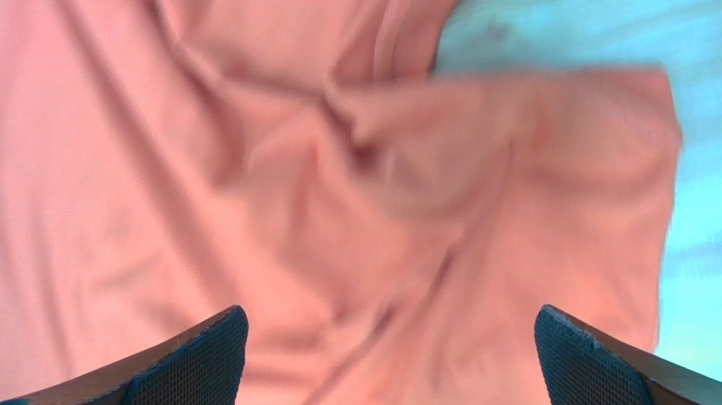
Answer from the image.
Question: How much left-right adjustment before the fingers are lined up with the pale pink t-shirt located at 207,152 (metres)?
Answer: left: 0.098m

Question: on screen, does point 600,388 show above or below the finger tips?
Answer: below

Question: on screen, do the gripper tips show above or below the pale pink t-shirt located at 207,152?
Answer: below

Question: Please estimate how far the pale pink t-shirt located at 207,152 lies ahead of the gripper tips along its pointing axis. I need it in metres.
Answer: 0.119m

